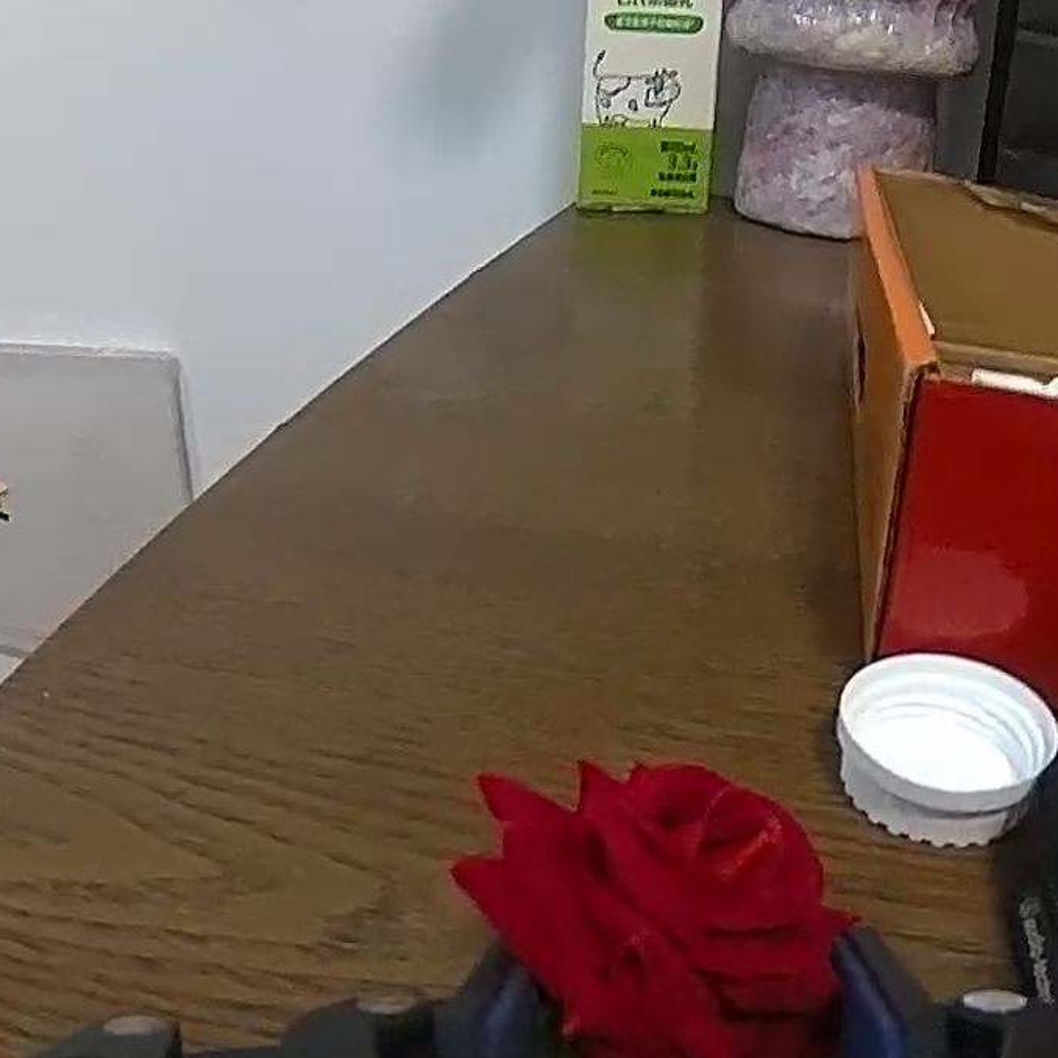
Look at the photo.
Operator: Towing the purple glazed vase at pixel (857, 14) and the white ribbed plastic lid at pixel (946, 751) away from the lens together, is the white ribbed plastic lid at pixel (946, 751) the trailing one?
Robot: yes
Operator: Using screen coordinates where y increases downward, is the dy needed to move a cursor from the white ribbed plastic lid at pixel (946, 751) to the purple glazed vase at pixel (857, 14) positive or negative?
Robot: negative
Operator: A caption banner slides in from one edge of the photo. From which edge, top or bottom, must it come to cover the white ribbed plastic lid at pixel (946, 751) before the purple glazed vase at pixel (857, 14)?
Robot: bottom
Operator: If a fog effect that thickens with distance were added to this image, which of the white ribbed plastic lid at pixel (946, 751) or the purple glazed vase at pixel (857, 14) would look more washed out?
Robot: the purple glazed vase
